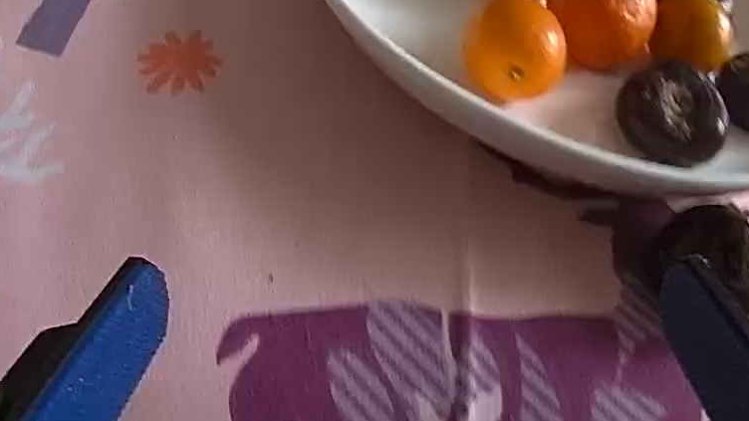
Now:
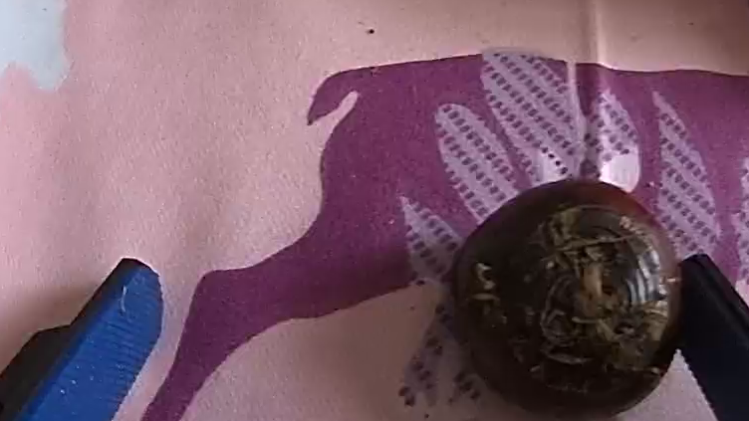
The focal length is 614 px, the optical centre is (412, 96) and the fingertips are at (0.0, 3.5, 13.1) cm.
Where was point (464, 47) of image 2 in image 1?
[352, 296]
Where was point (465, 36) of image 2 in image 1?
[353, 285]
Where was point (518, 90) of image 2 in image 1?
[399, 338]
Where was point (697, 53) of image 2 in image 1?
[559, 296]
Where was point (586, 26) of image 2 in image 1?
[460, 276]
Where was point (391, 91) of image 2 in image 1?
[289, 336]
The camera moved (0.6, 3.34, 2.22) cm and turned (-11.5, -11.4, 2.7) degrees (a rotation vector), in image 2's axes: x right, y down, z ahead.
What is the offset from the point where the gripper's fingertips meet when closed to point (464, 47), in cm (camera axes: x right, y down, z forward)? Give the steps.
Same point in image 1: (352, 296)
Lens distortion: too large to triangulate
Depth: about 14.8 cm
Right of the camera = (x - centre x) * depth / focal length = (464 - 412) * 14.8 / 614 = 1.3 cm
Down from the camera = (y - centre y) * depth / focal length = (47 - 96) * 14.8 / 614 = -1.2 cm
Offset = (right, down, depth) - fingertips = (1.3, -1.2, 14.8) - (0.0, 3.5, 13.1) = (1.3, -4.7, 1.7) cm
Would closing now pinch that exact spot? no
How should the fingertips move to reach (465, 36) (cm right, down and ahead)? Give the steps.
Same point in image 1: (353, 285)
Lens distortion: small
Without the rotation = (353, 285) rotated by (11.5, 11.4, -2.7) degrees = (482, 156)
Shift in y = 156 - 36 = 120 px
Pixels from centre = 156 - 96 = 60 px
Depth = (focal length * move down - pixels from centre * move ahead) / shift = (614 * 3.34 - 60 * 2.22) / 120 = (2050.76 - 133.2) / 120 = 1917.56 / 120 = 16.0 cm
Right of the camera = (x - centre x) * depth / focal length = (465 - 412) * 16.0 / 614 = 1.4 cm
Down from the camera = (y - centre y) * depth / focal length = (36 - 96) * 16.0 / 614 = -1.6 cm
Offset = (right, down, depth) - fingertips = (1.4, -1.6, 16.0) - (0.0, 3.5, 13.1) = (1.4, -5.1, 2.9) cm
Would closing now pinch that exact spot? no
